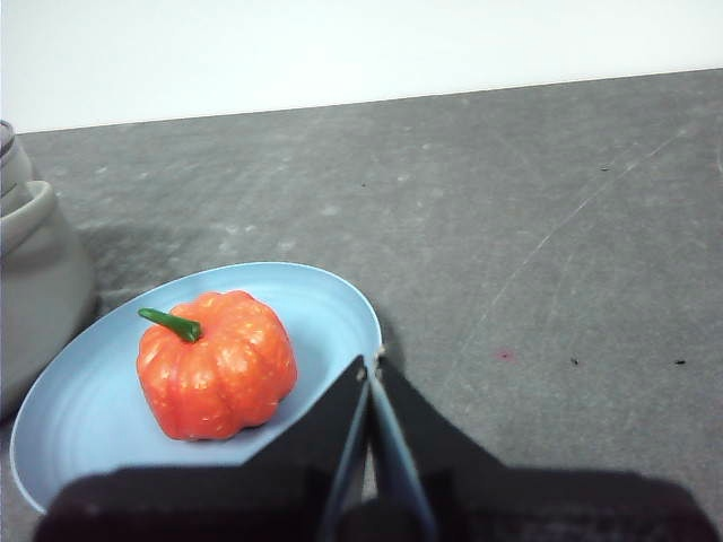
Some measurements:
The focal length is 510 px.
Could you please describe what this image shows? A small orange pumpkin with a green stem rests on a light blue plate on a grey surface, with a pale container at the left edge and dark gripper fingers in the foreground.
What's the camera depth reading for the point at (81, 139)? 81.0 cm.
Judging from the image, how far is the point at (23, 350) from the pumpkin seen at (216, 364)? It comes to 12.9 cm.
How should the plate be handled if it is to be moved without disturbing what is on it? Keep it level and move slowly
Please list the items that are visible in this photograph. Orange pumpkin, blue plate, greyish container, gripper, grey surface
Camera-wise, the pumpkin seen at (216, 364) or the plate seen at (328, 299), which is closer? The pumpkin.
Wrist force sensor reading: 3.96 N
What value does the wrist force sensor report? 3.96 N
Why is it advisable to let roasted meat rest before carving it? Resting allows the juices to redistribute, so the meat stays moist when it is cut.
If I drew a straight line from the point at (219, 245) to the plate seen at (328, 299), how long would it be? 16.0 cm or so.
